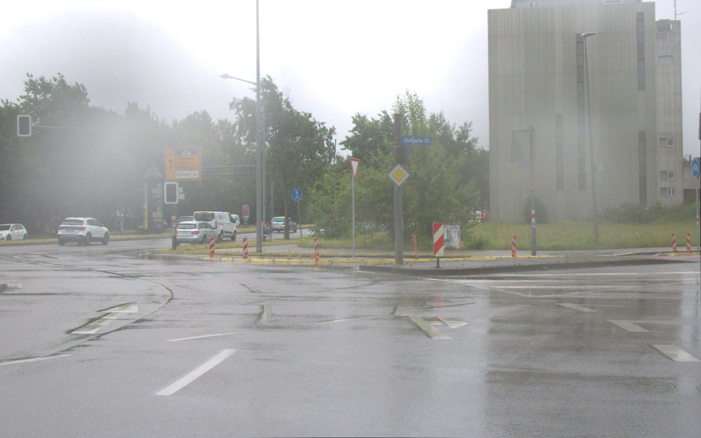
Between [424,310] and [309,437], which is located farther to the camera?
[424,310]

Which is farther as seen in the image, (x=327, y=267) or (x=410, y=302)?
(x=327, y=267)

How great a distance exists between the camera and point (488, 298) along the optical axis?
28.1 m

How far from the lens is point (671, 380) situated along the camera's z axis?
1076cm

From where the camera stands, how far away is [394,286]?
2836cm

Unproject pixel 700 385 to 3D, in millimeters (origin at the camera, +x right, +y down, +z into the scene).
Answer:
(2955, 1427, 10496)

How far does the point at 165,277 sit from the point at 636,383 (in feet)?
152

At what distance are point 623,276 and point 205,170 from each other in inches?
1206

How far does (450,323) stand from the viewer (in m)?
28.4

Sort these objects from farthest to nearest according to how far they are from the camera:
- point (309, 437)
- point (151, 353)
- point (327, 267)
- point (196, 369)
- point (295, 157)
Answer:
point (295, 157)
point (327, 267)
point (151, 353)
point (196, 369)
point (309, 437)

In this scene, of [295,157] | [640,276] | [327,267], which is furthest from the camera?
[295,157]

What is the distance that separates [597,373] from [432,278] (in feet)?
56.2

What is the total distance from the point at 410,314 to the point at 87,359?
17087 millimetres

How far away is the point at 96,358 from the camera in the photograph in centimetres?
1150

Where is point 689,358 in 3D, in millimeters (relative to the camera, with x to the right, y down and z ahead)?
(3342, 1404, 12237)

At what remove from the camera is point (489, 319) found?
28.2 m

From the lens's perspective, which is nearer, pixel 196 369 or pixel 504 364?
pixel 196 369

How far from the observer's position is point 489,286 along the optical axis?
28179mm

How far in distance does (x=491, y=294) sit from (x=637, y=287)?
5.17 metres

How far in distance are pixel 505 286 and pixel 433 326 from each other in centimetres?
187

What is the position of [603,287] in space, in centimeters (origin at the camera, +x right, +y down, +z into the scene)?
(483, 137, 2365)

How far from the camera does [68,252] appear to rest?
231 ft

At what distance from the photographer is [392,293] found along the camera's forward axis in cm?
2838
